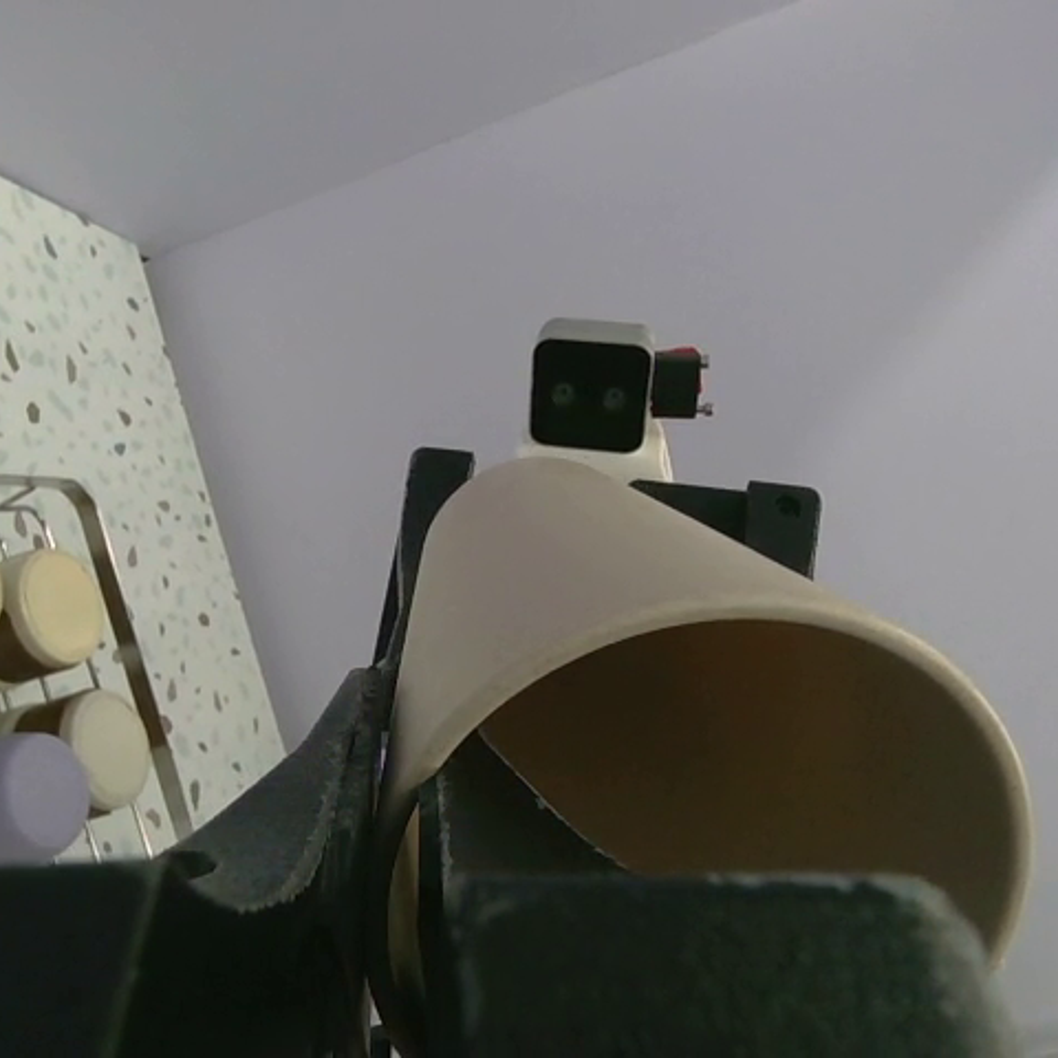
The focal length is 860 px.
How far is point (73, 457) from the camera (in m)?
0.698
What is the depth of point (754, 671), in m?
0.161
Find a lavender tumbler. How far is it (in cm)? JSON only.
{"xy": [5, 799], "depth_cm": 35.7}
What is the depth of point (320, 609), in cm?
93.5
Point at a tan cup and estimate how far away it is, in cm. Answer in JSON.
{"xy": [715, 715], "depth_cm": 16.8}
